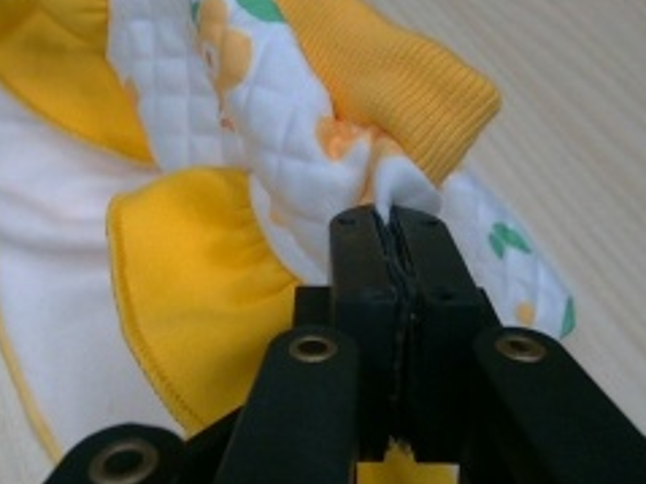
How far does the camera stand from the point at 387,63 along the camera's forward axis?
97 mm

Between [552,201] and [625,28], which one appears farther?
[625,28]

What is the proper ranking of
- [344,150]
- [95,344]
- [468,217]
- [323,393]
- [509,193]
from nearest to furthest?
1. [323,393]
2. [344,150]
3. [468,217]
4. [95,344]
5. [509,193]

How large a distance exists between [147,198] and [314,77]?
4.2 centimetres

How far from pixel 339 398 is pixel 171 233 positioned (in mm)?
62

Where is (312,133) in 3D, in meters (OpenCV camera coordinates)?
(-0.002, -0.018, 0.097)

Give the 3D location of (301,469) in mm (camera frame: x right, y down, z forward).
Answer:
(-2, 20, 53)

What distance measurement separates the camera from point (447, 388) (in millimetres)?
76

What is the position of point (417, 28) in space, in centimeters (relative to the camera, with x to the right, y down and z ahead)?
(4.1, -9.2, 24.8)

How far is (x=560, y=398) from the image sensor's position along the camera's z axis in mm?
62

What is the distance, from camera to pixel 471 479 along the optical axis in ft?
0.240

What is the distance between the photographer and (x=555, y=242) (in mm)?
214

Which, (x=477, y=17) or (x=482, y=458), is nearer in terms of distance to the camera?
(x=482, y=458)

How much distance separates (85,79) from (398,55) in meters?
0.156

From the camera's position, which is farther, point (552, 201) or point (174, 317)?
point (552, 201)

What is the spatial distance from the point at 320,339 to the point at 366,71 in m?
0.050

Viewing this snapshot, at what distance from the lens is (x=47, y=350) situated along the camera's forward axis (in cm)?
18.4

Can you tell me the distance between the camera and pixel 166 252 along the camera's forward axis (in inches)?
4.33

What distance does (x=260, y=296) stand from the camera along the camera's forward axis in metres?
0.105

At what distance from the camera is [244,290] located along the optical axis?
10.6 cm

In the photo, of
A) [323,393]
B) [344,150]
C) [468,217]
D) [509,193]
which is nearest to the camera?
[323,393]

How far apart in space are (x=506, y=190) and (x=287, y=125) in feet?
0.473
